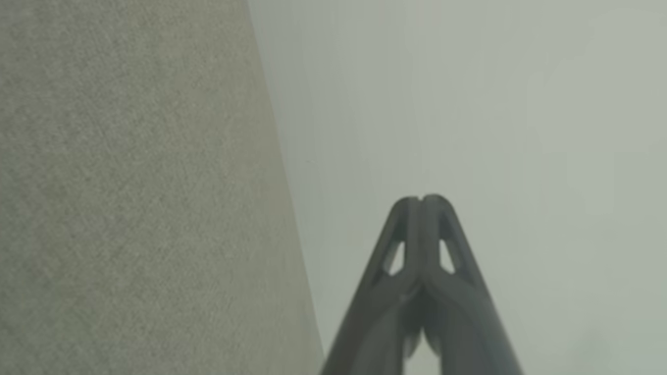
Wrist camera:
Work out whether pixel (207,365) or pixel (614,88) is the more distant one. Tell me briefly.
I think pixel (614,88).
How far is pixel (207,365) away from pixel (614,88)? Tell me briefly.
Approximately 552 millimetres.
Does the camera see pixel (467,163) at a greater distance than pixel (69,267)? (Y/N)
Y
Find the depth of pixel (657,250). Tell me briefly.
Maybe 670 millimetres.
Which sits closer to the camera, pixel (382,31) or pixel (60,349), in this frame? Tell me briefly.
The closer one is pixel (60,349).
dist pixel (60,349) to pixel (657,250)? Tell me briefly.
approx 765 millimetres
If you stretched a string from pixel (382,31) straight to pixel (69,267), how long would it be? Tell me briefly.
Estimated: 476 millimetres.
